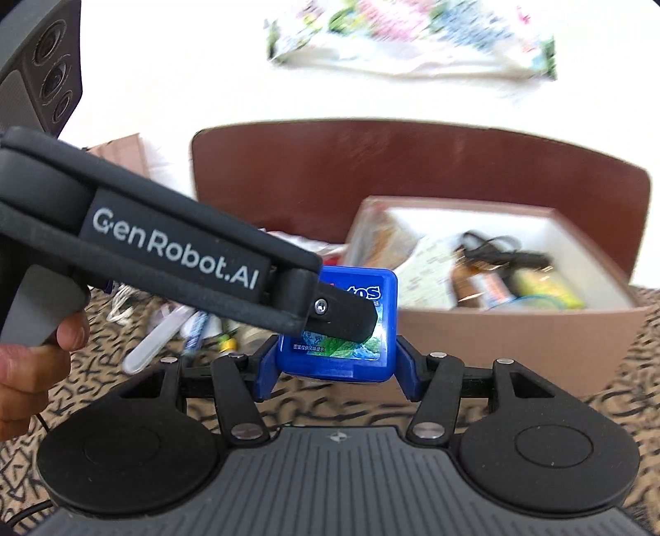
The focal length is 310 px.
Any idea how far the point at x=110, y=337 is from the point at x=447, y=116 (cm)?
58.2 cm
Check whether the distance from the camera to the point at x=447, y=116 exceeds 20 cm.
yes
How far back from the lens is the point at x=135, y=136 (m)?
0.460 m
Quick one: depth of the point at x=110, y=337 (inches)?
13.1 in
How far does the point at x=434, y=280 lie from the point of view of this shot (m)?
0.341 m
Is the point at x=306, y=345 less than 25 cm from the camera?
yes
